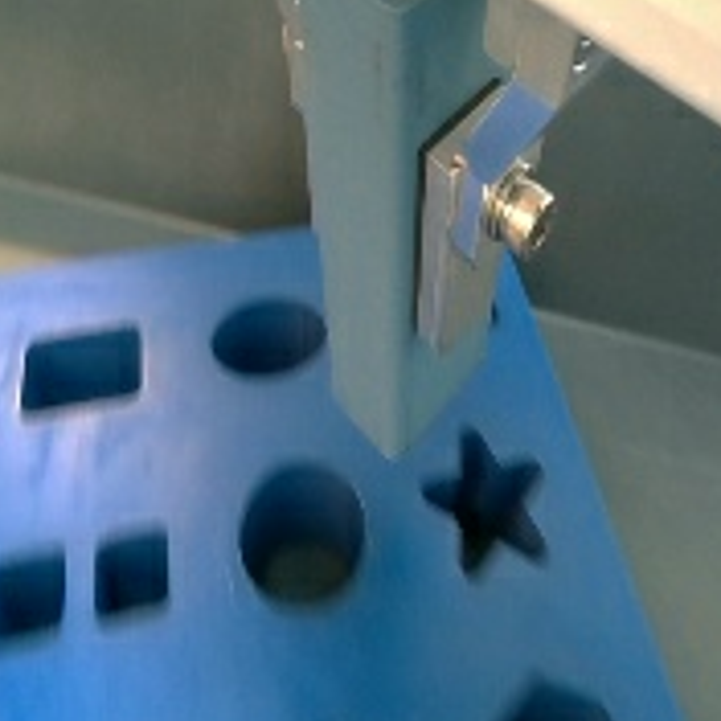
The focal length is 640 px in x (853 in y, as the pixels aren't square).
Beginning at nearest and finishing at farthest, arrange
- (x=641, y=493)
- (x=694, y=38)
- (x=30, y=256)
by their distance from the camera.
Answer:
1. (x=694, y=38)
2. (x=641, y=493)
3. (x=30, y=256)

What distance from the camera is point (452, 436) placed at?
0.782 feet

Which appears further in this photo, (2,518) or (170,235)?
(170,235)

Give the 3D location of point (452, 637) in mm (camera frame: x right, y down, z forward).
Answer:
(30, 67, 203)

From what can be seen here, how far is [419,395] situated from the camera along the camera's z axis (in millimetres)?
167

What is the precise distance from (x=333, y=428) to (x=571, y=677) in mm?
103

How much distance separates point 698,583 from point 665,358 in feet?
0.311

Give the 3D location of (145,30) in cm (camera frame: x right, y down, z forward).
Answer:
(-10.5, -12.1, 31.5)

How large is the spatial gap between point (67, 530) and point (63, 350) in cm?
6.6

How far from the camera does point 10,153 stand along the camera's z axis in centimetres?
35.6

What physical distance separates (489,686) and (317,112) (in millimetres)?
142

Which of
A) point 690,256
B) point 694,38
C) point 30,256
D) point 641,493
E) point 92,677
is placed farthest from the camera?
point 30,256

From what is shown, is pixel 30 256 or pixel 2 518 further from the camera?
pixel 30 256

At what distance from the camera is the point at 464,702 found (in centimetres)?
19.3

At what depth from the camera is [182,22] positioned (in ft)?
1.017

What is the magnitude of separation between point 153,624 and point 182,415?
0.196ft

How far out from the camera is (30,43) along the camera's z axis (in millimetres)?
327

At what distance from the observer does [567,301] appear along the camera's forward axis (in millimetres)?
335

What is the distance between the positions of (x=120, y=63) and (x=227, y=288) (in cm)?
12.5

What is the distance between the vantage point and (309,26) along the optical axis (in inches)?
4.37

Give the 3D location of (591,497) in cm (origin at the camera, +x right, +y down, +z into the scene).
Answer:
(8.4, 3.7, 22.9)

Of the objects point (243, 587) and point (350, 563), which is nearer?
point (243, 587)

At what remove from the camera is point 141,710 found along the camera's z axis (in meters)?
0.187
